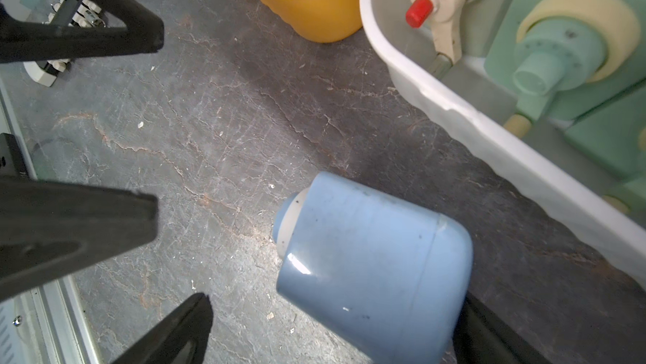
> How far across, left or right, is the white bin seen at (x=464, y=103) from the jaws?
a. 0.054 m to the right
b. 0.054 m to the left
a.
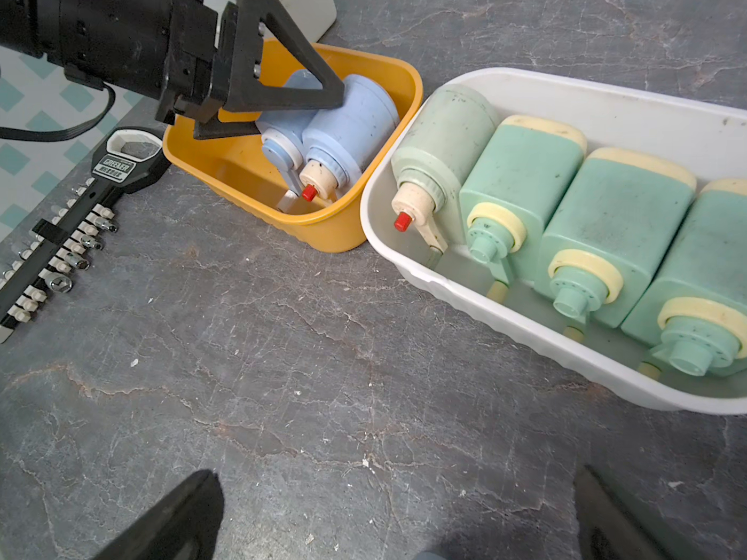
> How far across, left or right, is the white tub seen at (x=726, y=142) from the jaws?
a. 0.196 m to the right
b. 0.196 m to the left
a.
